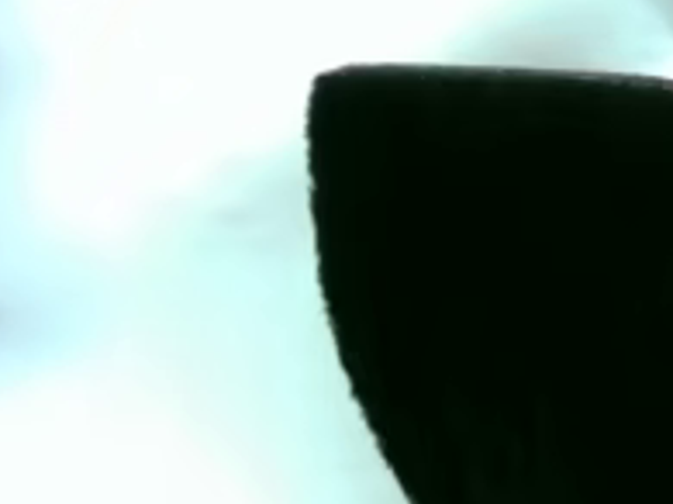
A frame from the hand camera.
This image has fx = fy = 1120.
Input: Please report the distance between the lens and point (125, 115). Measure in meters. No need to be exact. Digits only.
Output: 0.21
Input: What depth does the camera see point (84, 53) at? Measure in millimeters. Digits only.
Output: 207
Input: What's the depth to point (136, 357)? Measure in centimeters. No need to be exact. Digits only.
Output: 21
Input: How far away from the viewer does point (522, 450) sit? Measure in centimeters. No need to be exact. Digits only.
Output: 8
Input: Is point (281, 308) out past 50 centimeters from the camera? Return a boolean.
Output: False
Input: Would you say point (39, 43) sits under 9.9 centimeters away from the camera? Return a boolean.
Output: False
